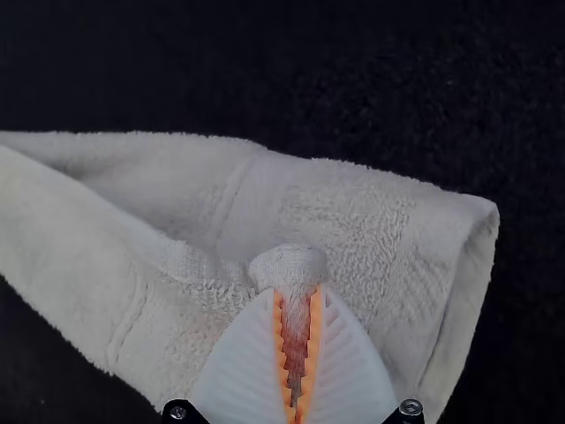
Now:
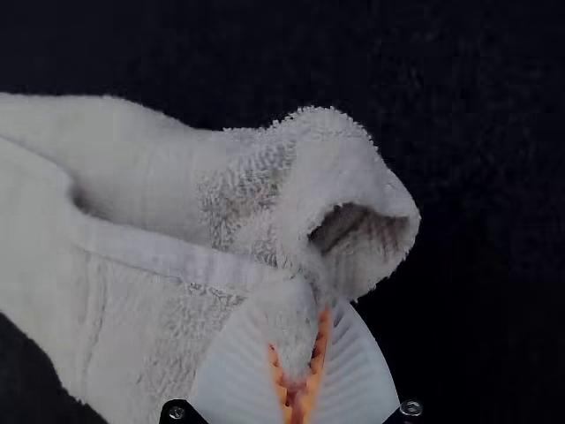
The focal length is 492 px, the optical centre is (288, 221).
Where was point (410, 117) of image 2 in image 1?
[439, 140]
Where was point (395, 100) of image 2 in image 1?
[428, 128]
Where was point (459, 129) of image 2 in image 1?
[477, 148]
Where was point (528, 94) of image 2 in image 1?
[527, 118]
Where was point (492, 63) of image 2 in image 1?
[499, 96]
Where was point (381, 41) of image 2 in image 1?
[415, 82]
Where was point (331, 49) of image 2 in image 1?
[376, 90]
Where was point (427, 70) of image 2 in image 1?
[451, 104]
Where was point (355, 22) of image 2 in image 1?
[393, 68]
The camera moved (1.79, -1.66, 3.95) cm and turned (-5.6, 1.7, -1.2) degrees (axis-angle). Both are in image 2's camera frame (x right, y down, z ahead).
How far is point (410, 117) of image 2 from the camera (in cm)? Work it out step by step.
In image 1: (439, 140)
Lens distortion: too large to triangulate
Depth ≈ 13.8 cm
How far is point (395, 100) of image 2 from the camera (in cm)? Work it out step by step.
In image 1: (428, 128)
Lens distortion: too large to triangulate
Depth ≈ 14.0 cm
